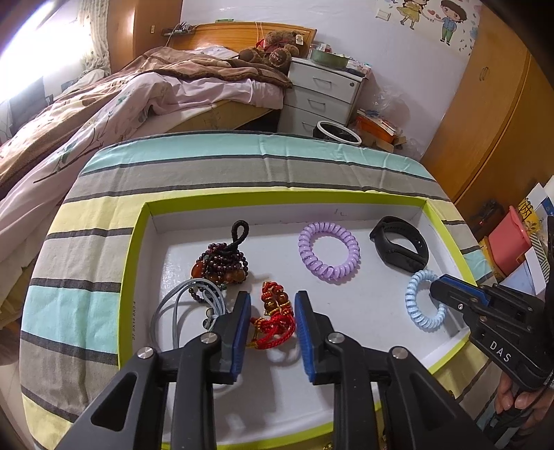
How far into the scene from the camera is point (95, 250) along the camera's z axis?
0.13m

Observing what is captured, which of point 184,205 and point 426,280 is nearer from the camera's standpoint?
point 184,205

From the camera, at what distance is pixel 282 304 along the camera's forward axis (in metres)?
0.13

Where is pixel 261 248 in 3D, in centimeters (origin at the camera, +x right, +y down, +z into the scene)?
(-1.0, 0.5, 15.8)

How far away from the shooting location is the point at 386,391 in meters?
0.05

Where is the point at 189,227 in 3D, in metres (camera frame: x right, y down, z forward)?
(-0.066, -0.011, 0.155)

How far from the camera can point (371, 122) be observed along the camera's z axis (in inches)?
42.86

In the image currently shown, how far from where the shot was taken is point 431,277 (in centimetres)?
15.5

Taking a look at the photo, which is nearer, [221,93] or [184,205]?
[184,205]

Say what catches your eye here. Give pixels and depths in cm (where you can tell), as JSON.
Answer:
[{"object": "dark bead bracelet", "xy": [222, 265]}, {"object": "tray", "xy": [133, 277], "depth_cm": 10.5}, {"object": "blue spiral band", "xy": [424, 299]}, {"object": "purple spiral band", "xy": [329, 254]}]

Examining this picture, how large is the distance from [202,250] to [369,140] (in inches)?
54.35

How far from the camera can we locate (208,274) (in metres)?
0.12

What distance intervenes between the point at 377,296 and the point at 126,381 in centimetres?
16.6

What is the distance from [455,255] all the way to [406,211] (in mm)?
74

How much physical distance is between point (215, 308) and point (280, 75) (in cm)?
122.9

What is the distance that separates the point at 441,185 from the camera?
82.3cm

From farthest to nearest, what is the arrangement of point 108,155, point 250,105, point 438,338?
point 250,105, point 108,155, point 438,338

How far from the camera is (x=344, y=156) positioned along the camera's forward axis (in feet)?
0.89
